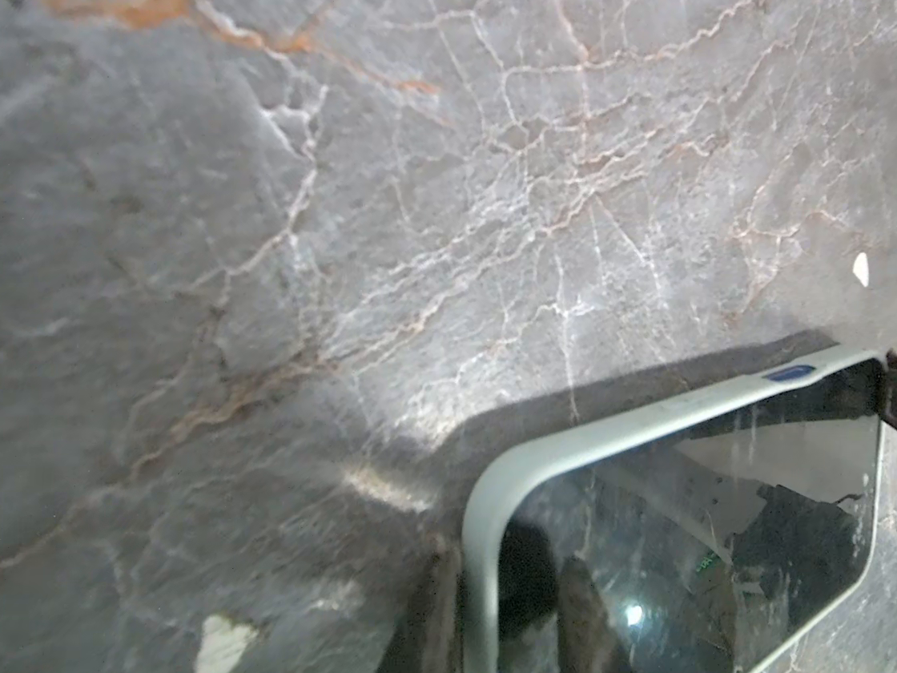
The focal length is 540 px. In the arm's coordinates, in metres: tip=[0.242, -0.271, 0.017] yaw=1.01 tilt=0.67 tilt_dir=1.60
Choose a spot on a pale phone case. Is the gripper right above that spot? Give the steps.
Pale phone case: at (480, 550)
Spot straight below the gripper: (504, 584)
Error right in the picture ≈ -0.003 m
Error up in the picture ≈ 0.007 m
Picture right, in the arm's axes = (cos(yaw), sin(yaw)) = (cos(1.01), sin(1.01)) = (0.532, 0.847)
Picture up, in the arm's axes = (-sin(yaw), cos(yaw)) = (-0.847, 0.532)
Move = error right × picture right + error up × picture up = -0.003 × (0.532, 0.847) + 0.007 × (-0.847, 0.532) = (-0.008, 0.001) m
Goal = tip + move = (0.242, -0.271) + (-0.008, 0.001) = (0.234, -0.270) m
Length of the move = √((-0.008)² + 0.001²) = 0.008 m
Lined up (within 0.02 m)? 0.008 < 0.02, so yes
